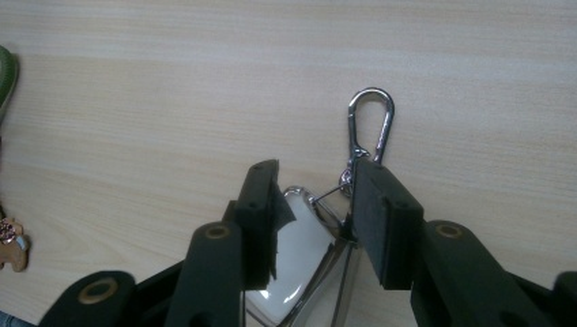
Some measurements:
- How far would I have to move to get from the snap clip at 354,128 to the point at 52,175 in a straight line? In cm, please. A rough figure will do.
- 20cm
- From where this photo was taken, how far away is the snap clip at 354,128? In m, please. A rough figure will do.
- 0.14m
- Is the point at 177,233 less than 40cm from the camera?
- Yes
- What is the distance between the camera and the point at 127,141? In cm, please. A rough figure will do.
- 18cm
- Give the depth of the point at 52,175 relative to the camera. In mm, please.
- 201mm
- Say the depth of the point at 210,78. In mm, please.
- 169mm
